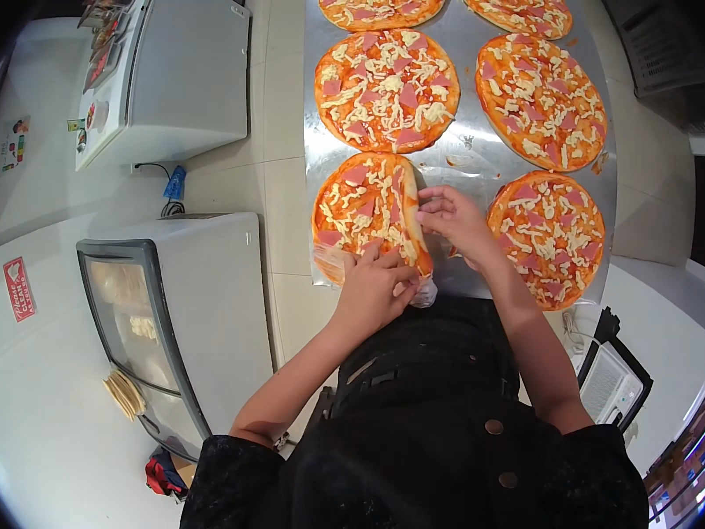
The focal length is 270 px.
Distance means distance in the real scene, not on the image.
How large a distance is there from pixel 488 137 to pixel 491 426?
0.41 metres

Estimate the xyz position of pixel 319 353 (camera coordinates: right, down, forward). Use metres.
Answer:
(-0.038, 0.103, 0.303)

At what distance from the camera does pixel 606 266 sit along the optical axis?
34.4cm

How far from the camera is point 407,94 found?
14.65 inches

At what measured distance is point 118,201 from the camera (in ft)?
3.98

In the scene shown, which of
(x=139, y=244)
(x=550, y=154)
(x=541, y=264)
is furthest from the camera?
(x=139, y=244)

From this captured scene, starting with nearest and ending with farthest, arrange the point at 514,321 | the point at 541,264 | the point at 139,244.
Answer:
1. the point at 514,321
2. the point at 541,264
3. the point at 139,244

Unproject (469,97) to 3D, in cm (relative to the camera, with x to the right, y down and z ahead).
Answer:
(19.2, -27.9, 35.5)

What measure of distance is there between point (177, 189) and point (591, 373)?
244.9 centimetres

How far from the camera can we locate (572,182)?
1.064ft

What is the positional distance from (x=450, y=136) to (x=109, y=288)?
1.32 m

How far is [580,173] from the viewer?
316 millimetres

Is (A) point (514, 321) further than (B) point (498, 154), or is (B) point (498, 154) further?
(B) point (498, 154)

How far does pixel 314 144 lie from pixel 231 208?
1.20 m

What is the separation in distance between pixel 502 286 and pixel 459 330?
0.14 metres

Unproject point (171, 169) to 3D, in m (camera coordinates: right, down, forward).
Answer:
(-1.215, -0.656, 1.437)

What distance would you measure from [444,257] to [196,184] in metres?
1.62

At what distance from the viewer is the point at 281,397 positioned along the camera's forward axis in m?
0.29

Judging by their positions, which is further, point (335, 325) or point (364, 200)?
point (364, 200)

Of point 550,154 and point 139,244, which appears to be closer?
point 550,154

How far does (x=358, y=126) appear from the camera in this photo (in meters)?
0.41

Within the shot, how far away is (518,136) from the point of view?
1.094ft

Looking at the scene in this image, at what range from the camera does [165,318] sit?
0.78 m
